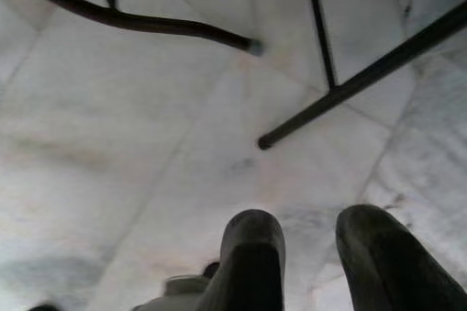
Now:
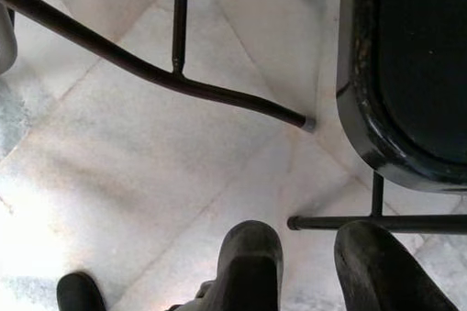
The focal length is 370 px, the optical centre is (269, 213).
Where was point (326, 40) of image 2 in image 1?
out of view
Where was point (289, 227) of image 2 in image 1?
[260, 147]
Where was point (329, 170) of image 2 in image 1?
[285, 86]
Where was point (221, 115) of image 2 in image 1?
[169, 59]
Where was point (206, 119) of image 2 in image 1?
[156, 67]
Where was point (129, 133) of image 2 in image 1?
[84, 98]
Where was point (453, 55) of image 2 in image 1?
out of view
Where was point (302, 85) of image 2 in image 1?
[239, 14]
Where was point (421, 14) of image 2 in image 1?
out of view
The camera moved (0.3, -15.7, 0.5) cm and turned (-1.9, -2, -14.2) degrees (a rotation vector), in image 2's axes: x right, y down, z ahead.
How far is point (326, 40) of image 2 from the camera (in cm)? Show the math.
Match in image 1: out of view, so can't triangulate
Depth by eye ≈ 64.8 cm
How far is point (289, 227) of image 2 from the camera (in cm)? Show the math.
Match in image 1: (260, 147)
Lens distortion: small
With the camera's turn undone = (260, 147) rotated by (1.9, 2, 14.2) degrees = (291, 136)
Parallax in y = 136 - 227 = -91 px
Pixels from centre = 136 - 213 = -77 px
Depth = (focal length · move down - pixels from centre · move ahead) / parallax = (370 · (-15.7) - (-77) · 0.5) / (-91) = (-5809 - (-38.5)) / (-91) = -5770.5 / (-91) = 63.4 cm
